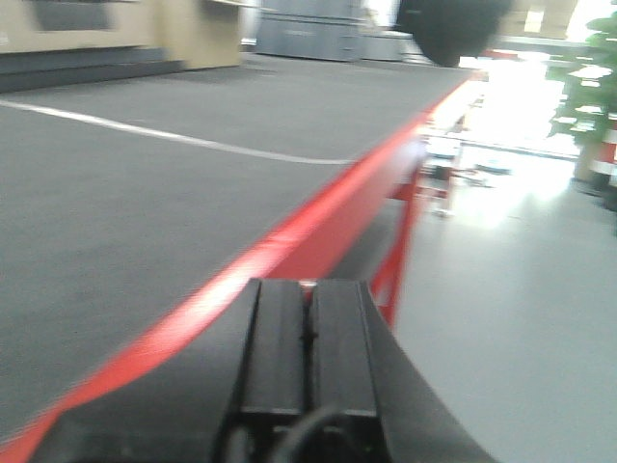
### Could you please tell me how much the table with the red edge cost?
Sorry, the photo can't show its price.

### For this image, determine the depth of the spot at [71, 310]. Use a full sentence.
The depth of the spot at [71, 310] is 12.9 inches.

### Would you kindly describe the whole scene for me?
A dark gripper is at the bottom of the view, next to a long dark grey surface with a bright red edge and a thin white line across it. Tan and grey box-like objects sit towards the back, along with a rounded black object near the top. To the right there is a shiny grey floor, some green foliage and bright light in the blurry background.

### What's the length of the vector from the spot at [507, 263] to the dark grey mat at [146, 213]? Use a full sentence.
Taking depth into account, the spot at [507, 263] and the dark grey mat at [146, 213] are 103.7 inches apart.

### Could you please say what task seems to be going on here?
No clear task is visible; the gripper is simply beside the edge of a work surface, with nothing plainly held.

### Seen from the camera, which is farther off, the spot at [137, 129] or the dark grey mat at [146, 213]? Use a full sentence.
Between the spot at [137, 129] and the dark grey mat at [146, 213], the greater distance from the camera belongs to the spot at [137, 129].

